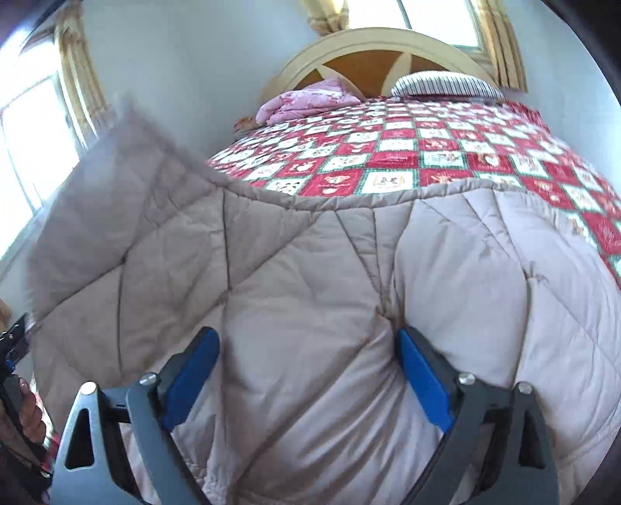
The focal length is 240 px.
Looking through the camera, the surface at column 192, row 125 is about 166 centimeters away.
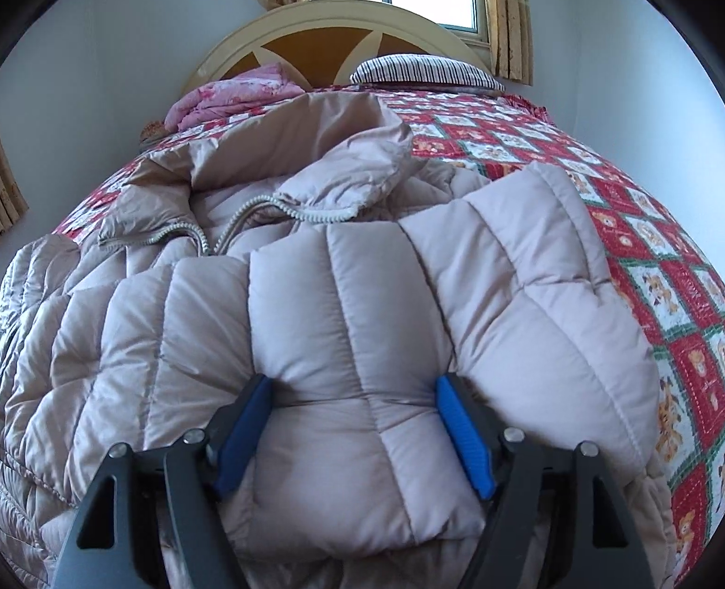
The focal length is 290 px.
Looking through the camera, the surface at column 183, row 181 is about 22 centimeters away.
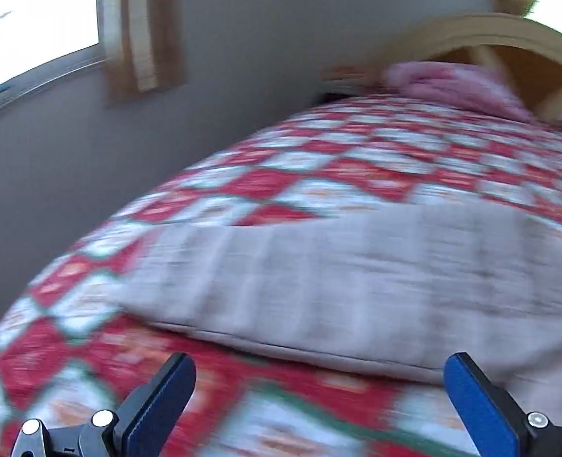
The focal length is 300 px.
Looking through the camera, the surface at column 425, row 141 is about 59 centimeters away.
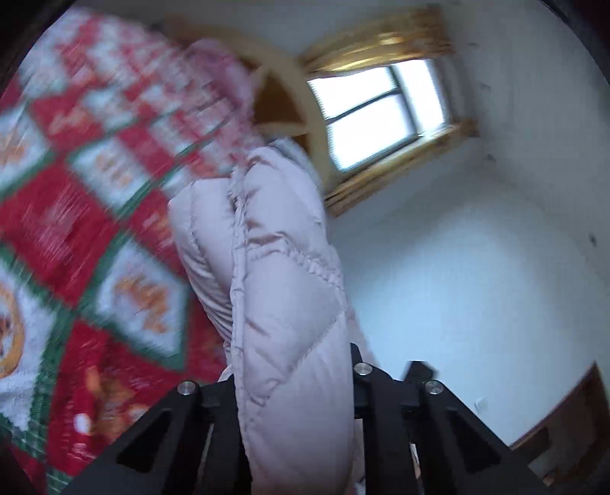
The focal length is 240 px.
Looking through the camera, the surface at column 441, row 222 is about 198 centimeters away.
